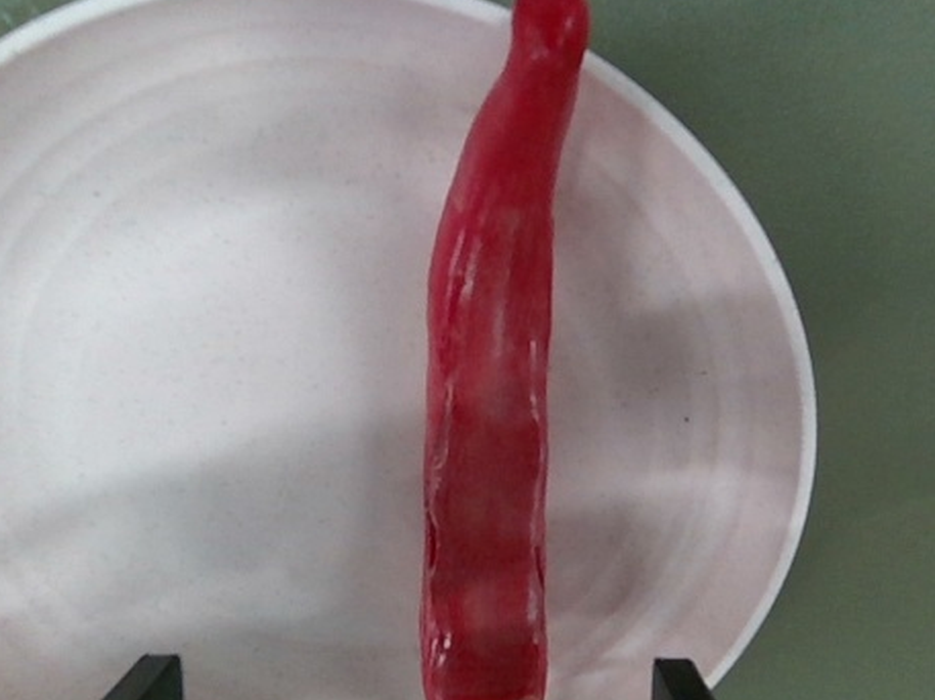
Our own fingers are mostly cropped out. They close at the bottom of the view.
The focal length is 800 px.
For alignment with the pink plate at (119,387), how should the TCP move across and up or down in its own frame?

2.6 inches left and 2.3 inches up.

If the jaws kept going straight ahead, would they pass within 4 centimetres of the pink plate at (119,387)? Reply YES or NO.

NO.

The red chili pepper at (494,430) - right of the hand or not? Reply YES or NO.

YES.

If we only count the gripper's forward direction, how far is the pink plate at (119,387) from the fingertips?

0.5 inches.

